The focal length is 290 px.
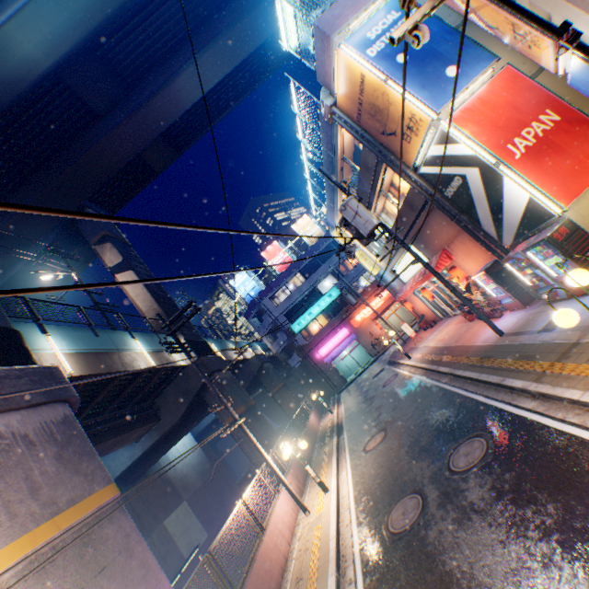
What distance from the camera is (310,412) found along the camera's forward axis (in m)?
27.5

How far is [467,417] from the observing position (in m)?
8.48

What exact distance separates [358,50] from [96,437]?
19498mm

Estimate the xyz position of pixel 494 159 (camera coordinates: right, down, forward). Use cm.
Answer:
(604, -407, 888)

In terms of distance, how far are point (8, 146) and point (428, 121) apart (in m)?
23.8

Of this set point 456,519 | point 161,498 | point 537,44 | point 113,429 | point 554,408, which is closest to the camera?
point 537,44

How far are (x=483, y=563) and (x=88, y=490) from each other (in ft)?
28.5

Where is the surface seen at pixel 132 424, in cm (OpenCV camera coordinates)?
(-901, 726, 1642)

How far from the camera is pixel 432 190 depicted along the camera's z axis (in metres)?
11.7

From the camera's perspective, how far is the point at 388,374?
2189 cm

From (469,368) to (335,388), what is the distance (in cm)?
2641

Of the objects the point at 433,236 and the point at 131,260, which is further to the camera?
the point at 131,260

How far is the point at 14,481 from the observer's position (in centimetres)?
633

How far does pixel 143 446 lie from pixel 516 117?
24187mm

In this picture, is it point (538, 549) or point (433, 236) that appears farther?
point (433, 236)

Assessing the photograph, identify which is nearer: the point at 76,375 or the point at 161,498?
the point at 76,375

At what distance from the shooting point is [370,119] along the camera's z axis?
11.7 metres

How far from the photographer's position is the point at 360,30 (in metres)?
10.3

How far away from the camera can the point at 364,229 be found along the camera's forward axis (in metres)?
11.6

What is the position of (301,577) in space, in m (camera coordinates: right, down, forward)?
(0.18, 7.38, 7.68)

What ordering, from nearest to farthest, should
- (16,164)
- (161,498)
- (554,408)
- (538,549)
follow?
(538,549) → (554,408) → (16,164) → (161,498)

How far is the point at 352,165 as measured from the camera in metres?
18.2

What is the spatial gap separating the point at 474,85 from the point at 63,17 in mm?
19187
